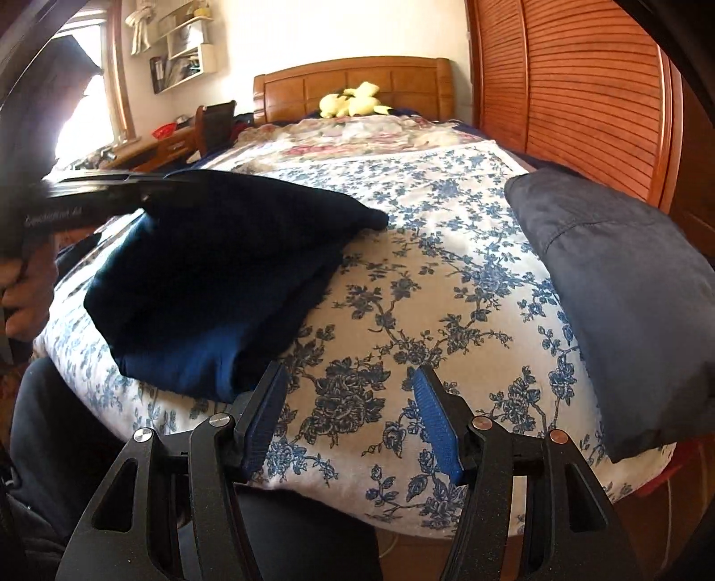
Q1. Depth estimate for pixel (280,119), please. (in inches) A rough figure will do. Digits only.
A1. 67

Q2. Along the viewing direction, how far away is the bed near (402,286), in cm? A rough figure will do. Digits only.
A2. 27

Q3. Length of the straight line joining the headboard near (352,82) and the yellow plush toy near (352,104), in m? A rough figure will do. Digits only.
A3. 0.27

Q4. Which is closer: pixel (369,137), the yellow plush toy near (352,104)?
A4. pixel (369,137)

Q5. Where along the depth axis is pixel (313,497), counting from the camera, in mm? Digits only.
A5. 133

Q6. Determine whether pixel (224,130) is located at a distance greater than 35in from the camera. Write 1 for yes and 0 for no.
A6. 1

